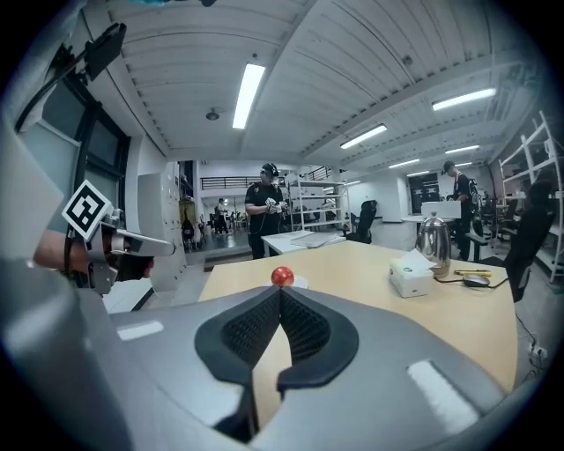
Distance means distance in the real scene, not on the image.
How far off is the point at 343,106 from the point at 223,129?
2.393m

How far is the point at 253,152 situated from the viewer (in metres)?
3.465

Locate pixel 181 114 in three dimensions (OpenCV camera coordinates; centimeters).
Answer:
(-173.6, -187.0, 161.7)

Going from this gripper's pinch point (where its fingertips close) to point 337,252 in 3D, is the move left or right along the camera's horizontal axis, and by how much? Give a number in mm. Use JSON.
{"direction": "right", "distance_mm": 347}

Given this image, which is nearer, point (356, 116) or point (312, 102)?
point (312, 102)

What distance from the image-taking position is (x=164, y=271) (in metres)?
1.608

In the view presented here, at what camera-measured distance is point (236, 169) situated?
497.1 centimetres

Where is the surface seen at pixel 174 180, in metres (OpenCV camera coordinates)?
(-3.225, -1.244, 3.315)

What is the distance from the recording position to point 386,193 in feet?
14.897

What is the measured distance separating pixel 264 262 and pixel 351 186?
20.007 ft

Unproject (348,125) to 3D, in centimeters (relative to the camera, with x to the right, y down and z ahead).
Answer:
(139.9, -200.6, 227.1)

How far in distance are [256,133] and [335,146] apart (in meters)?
2.308

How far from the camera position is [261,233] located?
1619 mm

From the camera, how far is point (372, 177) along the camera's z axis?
4.850m

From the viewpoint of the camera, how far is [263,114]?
6.798 feet

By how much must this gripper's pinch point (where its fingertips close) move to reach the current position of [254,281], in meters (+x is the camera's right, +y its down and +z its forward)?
(-0.107, 0.198, 0.415)

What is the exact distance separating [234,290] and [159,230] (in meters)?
2.036

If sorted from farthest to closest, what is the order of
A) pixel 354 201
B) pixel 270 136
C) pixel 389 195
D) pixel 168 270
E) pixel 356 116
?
pixel 354 201 → pixel 389 195 → pixel 270 136 → pixel 356 116 → pixel 168 270

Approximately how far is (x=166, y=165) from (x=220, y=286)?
12.536ft

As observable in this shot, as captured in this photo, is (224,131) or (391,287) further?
(224,131)

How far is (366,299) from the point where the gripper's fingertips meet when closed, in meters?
0.370

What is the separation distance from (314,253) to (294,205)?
3371 mm

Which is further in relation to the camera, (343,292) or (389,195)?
(389,195)

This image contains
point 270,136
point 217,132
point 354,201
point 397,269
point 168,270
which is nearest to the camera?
point 397,269

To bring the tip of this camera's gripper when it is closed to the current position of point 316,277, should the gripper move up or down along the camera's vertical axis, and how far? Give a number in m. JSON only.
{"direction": "down", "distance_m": 0.172}

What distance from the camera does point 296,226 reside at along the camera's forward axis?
3953 millimetres

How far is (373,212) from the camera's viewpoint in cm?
202.8
